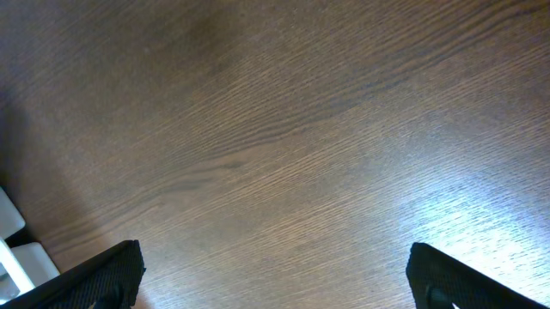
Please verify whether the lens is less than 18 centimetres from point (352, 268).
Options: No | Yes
No
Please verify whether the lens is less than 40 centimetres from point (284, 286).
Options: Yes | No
Yes
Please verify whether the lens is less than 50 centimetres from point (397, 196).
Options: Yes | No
Yes
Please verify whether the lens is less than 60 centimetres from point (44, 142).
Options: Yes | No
Yes
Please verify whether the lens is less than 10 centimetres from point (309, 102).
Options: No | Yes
No
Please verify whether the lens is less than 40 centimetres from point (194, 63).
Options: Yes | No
Yes
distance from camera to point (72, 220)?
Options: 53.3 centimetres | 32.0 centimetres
32.0 centimetres
